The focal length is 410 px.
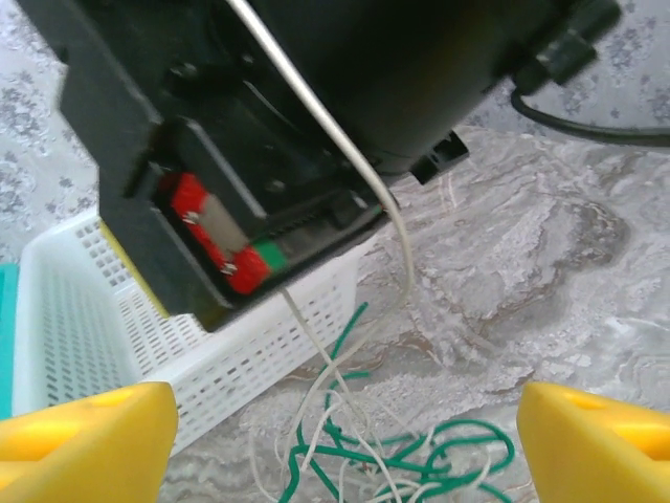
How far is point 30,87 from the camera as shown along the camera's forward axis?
0.43m

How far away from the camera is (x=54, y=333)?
1.104ft

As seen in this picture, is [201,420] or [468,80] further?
[201,420]

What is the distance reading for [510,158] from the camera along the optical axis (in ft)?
1.82

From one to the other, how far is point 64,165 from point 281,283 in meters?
0.51

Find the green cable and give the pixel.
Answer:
(462, 422)

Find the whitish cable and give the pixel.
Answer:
[403, 241]

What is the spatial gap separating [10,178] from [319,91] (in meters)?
0.52

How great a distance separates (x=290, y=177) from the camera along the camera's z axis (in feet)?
0.23

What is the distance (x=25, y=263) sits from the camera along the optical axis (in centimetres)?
41.0

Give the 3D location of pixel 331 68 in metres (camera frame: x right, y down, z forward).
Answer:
(-0.001, -0.030, 0.067)

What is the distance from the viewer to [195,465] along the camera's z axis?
0.992ft

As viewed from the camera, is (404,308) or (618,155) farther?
(618,155)

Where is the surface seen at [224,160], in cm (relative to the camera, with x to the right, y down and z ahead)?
(-1.8, -1.4, 6.3)

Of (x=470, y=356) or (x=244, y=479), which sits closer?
(x=244, y=479)

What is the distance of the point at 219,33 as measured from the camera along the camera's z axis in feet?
0.24

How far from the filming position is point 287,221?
6.8cm

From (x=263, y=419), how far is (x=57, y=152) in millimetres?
382

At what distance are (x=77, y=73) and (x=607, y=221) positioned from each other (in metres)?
0.46
